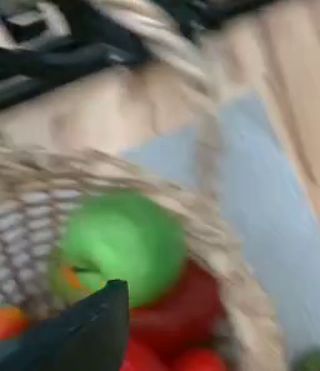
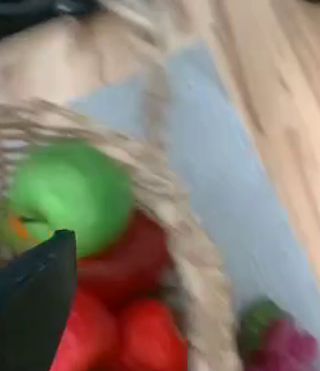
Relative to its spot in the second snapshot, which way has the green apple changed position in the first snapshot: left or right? right
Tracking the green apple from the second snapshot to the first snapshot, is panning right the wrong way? no
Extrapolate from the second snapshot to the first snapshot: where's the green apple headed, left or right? right
